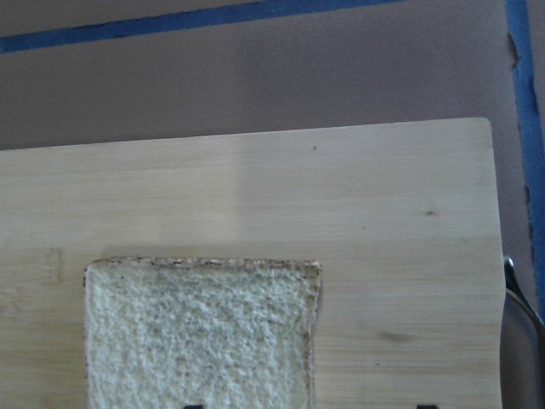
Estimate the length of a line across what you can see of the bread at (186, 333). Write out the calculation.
Actual size ≈ 10.6 cm
Opposite edges: (86, 333), (310, 333)
Size in the image = 310 - 86 = 224 px
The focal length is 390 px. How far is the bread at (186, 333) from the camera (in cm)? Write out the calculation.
Depth = focal length * actual size / size in the image = 390 * 10.6 / 224 = 18.5 cm
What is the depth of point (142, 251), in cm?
19.9
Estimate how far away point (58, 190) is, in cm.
20.9
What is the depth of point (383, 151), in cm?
18.9
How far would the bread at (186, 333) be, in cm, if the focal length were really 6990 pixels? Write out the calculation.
Depth = focal length * actual size / size in the image = 6990 * 10.6 / 224 = 330.8 cm
